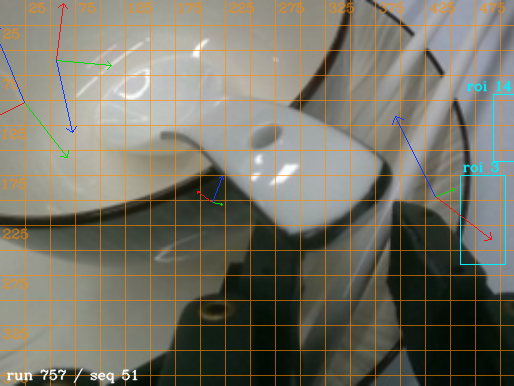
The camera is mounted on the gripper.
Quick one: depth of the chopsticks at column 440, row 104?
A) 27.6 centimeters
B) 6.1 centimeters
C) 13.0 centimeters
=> C) 13.0 centimeters
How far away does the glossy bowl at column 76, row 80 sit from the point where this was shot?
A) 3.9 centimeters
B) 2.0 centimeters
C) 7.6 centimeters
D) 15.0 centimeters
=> D) 15.0 centimeters
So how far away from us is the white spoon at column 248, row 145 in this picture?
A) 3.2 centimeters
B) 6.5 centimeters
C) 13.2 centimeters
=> B) 6.5 centimeters
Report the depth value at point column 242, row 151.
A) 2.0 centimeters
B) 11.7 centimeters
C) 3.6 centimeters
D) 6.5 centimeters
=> D) 6.5 centimeters
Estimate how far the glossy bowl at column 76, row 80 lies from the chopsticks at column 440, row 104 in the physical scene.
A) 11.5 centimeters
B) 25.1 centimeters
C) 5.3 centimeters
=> A) 11.5 centimeters
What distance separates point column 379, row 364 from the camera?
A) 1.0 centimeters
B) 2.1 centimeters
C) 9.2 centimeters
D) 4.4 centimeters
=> C) 9.2 centimeters
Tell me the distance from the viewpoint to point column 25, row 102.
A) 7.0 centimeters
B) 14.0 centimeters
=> B) 14.0 centimeters
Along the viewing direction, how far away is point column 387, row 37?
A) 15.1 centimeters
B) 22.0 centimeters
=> A) 15.1 centimeters
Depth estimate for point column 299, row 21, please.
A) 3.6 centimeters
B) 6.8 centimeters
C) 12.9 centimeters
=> C) 12.9 centimeters
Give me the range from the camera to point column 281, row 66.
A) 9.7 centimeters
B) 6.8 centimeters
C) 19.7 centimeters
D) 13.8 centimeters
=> D) 13.8 centimeters
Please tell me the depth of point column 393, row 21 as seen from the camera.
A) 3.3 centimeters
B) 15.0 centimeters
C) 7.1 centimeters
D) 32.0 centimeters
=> B) 15.0 centimeters
